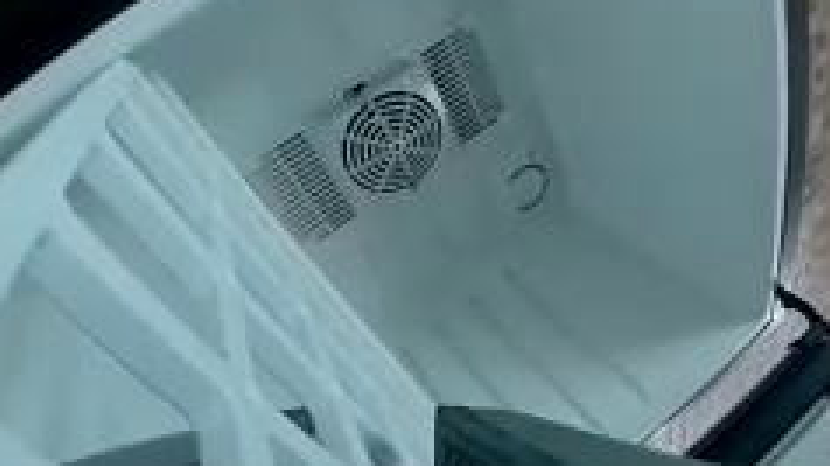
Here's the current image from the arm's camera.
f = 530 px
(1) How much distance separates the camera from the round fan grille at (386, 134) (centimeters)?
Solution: 38.6
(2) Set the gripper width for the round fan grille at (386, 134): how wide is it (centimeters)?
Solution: 8.0
